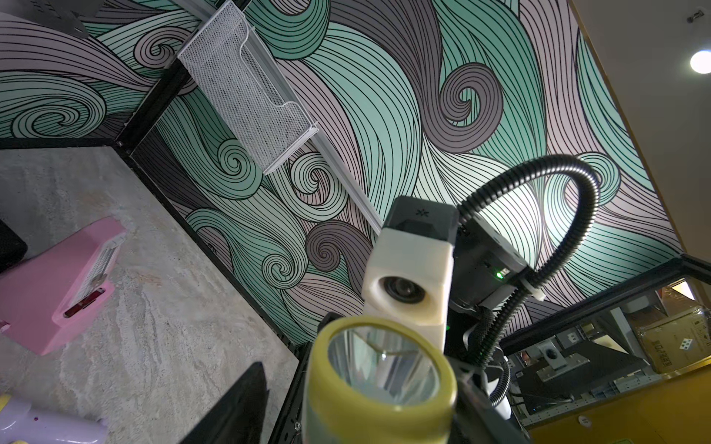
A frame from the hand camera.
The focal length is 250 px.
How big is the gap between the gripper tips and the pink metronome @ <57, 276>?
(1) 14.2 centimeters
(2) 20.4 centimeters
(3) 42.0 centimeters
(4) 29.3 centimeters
3
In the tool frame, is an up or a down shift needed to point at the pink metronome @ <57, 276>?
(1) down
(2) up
1
